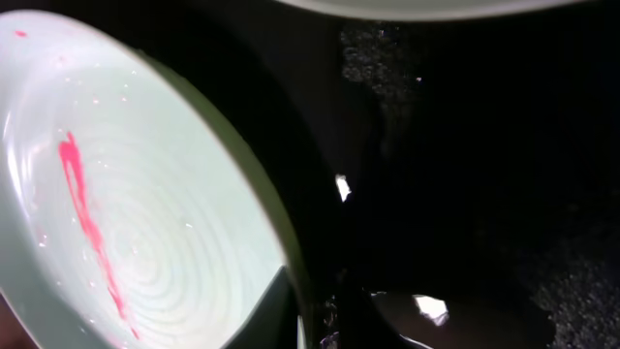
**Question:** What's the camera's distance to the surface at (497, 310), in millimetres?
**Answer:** about 83 millimetres

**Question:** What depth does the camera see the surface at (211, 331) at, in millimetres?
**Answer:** about 131 millimetres

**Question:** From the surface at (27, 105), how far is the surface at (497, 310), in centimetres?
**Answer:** about 19.4 centimetres

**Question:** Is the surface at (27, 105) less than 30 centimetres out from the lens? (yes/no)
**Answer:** yes

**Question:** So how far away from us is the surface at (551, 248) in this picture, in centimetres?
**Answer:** about 7.3 centimetres

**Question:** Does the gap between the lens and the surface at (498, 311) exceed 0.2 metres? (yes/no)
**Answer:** no

